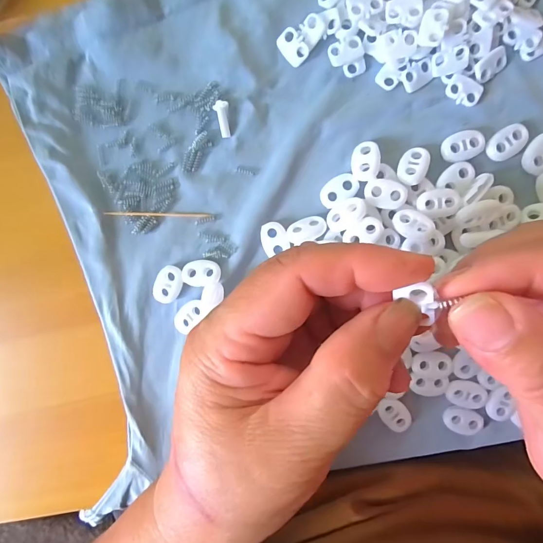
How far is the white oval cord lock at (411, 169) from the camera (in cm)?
19.9
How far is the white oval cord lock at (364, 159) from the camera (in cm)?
20.1
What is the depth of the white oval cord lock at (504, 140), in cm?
19.8
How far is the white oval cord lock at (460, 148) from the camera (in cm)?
19.9
